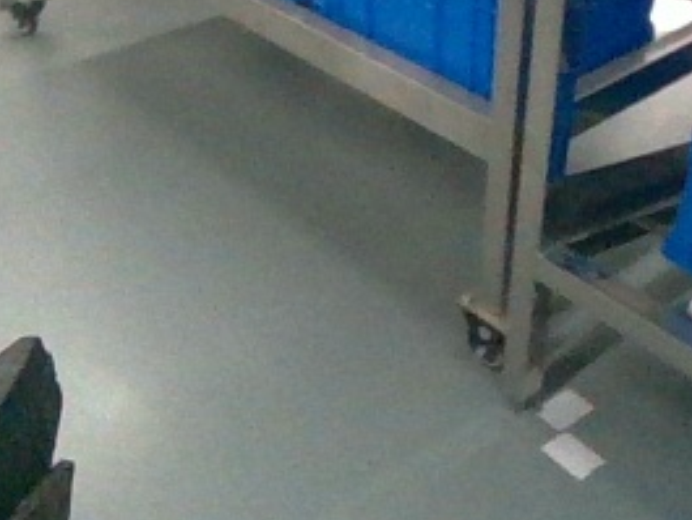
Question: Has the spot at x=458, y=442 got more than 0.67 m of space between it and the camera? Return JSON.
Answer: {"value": true}

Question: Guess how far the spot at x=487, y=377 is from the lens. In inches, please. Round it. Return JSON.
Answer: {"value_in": 58}

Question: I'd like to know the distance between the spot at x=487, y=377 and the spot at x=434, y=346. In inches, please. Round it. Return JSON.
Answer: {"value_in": 4}

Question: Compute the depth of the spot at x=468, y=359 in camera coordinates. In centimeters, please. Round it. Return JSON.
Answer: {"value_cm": 150}

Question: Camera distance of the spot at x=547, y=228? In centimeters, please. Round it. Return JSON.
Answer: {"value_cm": 125}

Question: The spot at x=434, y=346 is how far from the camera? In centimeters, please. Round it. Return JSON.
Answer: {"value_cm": 152}

